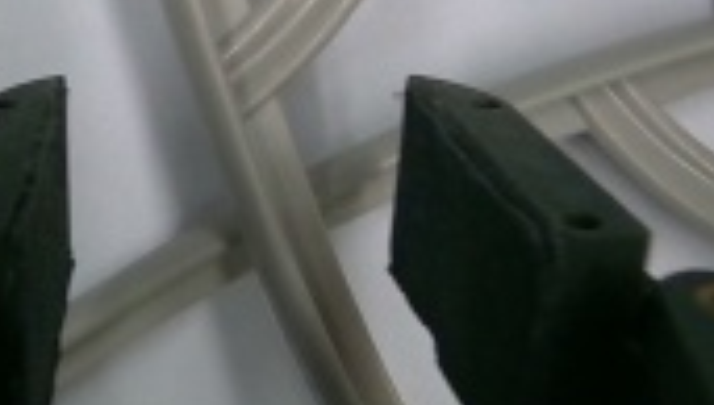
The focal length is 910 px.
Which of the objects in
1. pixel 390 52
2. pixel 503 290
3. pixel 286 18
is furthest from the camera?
pixel 390 52

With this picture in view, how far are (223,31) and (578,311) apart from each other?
0.058m

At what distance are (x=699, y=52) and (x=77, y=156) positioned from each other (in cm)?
9.1

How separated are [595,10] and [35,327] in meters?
0.100

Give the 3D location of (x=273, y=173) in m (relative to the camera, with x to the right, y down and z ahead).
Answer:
(-0.011, -0.004, 0.119)

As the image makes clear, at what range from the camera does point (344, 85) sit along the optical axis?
0.135 m

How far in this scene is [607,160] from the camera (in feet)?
0.474

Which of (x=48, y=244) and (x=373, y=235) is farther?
(x=373, y=235)

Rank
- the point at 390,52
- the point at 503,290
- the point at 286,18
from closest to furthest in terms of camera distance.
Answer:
the point at 503,290 < the point at 286,18 < the point at 390,52

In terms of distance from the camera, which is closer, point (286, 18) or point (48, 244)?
point (48, 244)

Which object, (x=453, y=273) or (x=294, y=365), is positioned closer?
(x=453, y=273)

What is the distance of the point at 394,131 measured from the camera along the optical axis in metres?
0.137

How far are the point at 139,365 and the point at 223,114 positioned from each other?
0.135ft

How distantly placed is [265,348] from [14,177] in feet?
0.214

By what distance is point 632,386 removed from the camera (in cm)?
8.0

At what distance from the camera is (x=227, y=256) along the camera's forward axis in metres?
0.129

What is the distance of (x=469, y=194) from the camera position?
3.44 inches

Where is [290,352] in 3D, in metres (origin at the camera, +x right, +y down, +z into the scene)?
(-0.010, 0.022, 0.138)

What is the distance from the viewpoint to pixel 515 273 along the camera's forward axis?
80mm

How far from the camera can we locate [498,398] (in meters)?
0.085

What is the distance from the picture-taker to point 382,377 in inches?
5.04

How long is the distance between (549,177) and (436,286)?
0.018m

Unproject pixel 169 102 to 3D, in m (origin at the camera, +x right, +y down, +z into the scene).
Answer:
(-0.027, -0.014, 0.128)
